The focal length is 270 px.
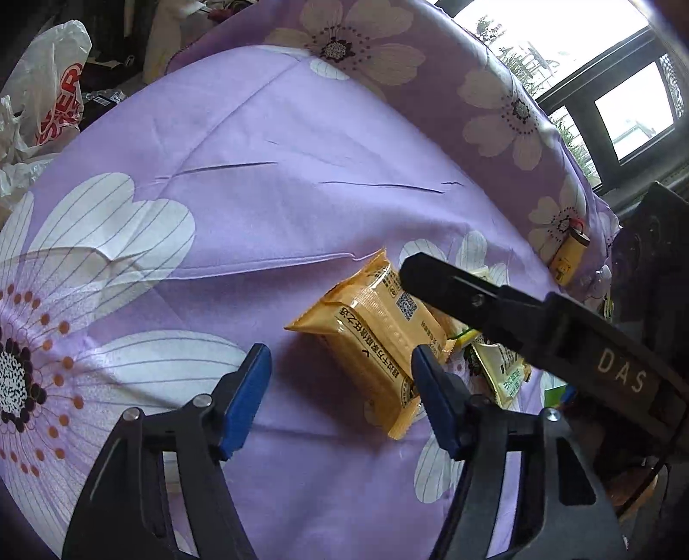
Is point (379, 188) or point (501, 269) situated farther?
point (501, 269)

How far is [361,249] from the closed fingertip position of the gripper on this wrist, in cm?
7.1

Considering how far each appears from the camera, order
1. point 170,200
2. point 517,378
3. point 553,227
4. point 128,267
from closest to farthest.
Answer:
point 128,267
point 170,200
point 517,378
point 553,227

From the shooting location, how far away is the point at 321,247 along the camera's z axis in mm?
153

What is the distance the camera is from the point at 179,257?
0.11 meters

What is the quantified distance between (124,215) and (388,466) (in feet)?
0.67

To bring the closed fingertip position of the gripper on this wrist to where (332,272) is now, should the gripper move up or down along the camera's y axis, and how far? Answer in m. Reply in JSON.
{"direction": "up", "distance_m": 0.040}

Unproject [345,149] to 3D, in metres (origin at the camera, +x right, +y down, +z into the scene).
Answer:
(0.000, -0.112, 0.205)

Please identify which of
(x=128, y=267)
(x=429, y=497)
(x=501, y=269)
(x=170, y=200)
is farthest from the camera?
(x=501, y=269)

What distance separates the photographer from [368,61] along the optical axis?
0.30m

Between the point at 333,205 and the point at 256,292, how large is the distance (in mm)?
80

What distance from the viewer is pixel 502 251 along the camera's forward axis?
30.2 cm

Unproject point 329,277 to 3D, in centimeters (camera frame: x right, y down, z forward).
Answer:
(-0.9, -0.2, 15.3)

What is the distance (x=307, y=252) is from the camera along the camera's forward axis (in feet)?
0.48

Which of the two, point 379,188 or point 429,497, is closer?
point 429,497

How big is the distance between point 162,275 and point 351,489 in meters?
0.15

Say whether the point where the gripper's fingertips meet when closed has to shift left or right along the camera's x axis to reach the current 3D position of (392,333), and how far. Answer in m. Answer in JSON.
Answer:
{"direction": "right", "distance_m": 0.025}

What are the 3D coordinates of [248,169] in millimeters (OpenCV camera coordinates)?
(-59, -69, 144)

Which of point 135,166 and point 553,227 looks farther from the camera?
point 553,227

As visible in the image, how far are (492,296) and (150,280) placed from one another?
0.14 metres

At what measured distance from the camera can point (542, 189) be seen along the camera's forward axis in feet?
1.35

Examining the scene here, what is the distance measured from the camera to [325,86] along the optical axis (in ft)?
0.78

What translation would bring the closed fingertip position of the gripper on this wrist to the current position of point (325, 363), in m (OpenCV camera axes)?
(-0.010, 0.009, 0.006)

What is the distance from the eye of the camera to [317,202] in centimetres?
16.3

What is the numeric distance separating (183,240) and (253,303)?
0.05 metres

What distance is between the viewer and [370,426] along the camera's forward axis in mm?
137

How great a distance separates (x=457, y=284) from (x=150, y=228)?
14.0cm
